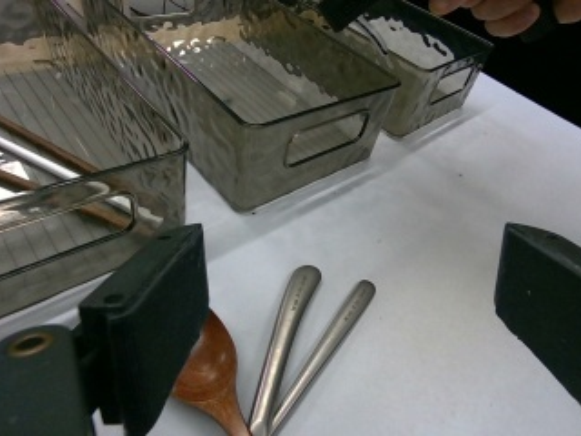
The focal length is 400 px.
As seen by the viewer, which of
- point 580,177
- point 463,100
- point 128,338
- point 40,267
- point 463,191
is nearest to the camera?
point 128,338

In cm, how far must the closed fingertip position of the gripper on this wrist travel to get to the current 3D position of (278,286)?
14.8

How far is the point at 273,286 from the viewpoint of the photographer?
25.3 cm

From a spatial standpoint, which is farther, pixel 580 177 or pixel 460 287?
pixel 580 177

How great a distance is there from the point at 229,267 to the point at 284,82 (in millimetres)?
246

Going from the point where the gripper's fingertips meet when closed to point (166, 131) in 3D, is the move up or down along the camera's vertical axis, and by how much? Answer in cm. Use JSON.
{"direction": "up", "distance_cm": 5.6}

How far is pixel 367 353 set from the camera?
0.230 m

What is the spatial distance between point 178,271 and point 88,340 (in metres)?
0.021

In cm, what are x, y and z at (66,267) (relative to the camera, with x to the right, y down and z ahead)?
(-11.6, 2.6, 21.3)

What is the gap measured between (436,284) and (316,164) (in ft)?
0.416

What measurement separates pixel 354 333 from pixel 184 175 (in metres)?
0.137

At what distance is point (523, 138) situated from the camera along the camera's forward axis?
446 mm

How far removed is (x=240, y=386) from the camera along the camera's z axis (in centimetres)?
20.7

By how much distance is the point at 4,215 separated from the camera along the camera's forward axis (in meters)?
0.172

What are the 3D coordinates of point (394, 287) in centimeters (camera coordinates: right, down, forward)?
(7.2, 4.8, 26.6)

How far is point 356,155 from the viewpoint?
344 mm

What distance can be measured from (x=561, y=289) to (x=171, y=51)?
0.448 m

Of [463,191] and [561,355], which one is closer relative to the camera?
[561,355]

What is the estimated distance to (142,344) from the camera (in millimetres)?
68

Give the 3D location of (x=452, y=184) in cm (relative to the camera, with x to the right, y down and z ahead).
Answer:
(15.3, -3.2, 36.0)

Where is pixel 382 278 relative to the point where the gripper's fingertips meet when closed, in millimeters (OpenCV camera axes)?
(45, 35, 158)

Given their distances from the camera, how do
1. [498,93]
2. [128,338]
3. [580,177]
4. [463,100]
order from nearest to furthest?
[128,338], [580,177], [463,100], [498,93]

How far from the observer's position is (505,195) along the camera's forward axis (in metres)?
0.362

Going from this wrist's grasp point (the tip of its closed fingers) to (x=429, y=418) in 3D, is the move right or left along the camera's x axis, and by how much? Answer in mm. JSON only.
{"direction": "right", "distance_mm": 57}

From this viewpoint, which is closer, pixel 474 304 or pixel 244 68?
pixel 474 304

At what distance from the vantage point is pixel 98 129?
32.5 cm

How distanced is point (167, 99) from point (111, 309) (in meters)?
0.269
